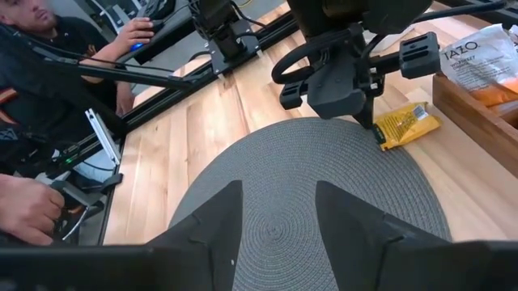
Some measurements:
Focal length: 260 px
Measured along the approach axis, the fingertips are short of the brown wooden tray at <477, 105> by 6.4in.
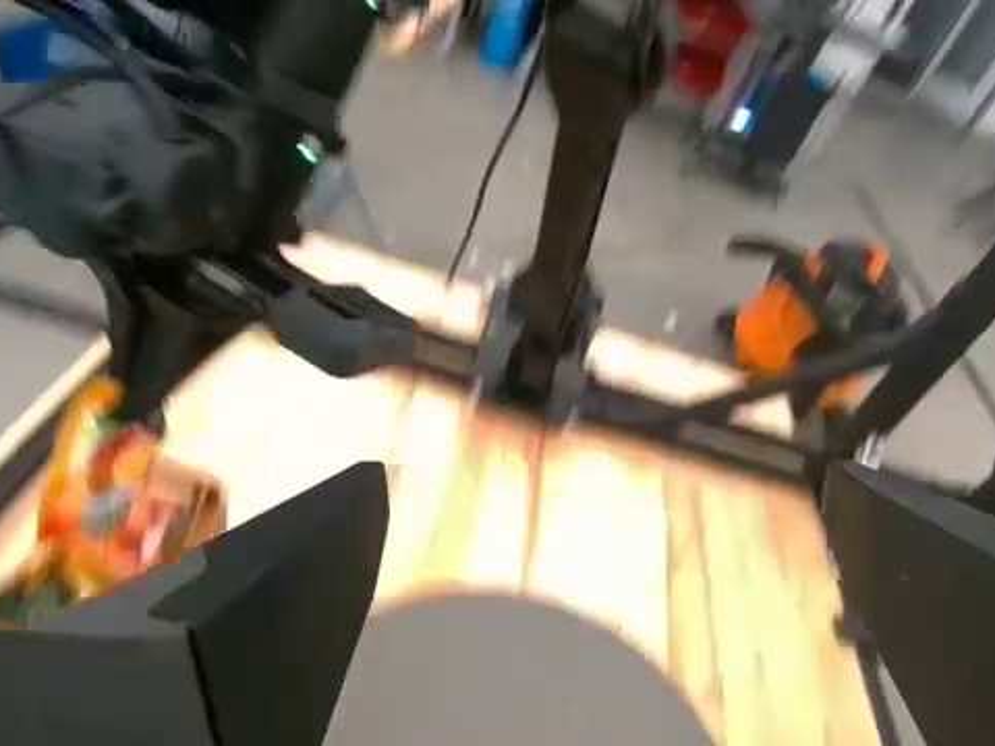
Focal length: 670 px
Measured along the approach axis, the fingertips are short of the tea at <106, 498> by 5.7in.
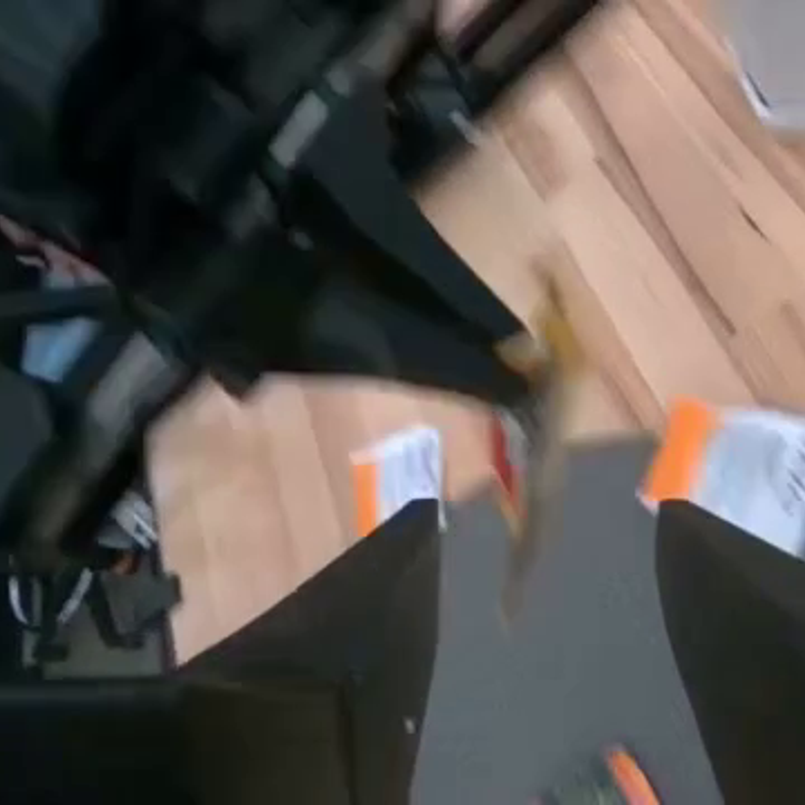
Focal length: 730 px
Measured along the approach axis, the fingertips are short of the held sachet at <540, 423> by 2.7in.
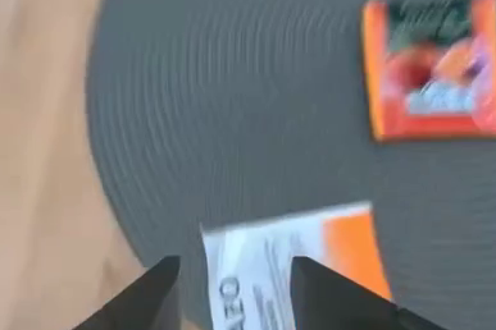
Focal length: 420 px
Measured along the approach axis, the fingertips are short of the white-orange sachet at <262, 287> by 2.7in.
